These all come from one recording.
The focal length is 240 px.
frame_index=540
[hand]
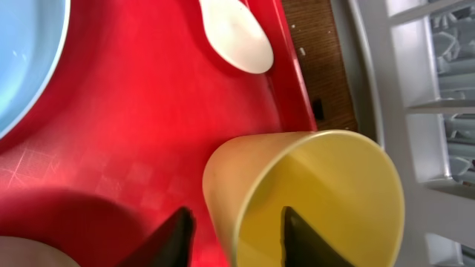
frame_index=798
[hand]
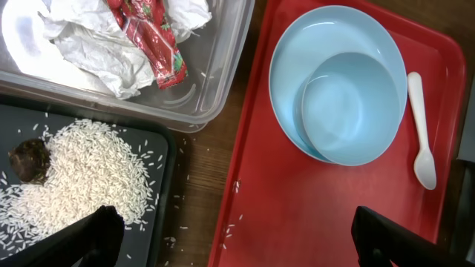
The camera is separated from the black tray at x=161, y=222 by 25.4 centimeters.
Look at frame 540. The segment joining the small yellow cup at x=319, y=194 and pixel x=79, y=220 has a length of 13.4 centimeters.
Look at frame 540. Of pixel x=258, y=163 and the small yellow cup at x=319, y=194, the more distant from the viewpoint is the small yellow cup at x=319, y=194.
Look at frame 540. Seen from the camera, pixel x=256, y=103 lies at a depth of 16.4 centimeters.
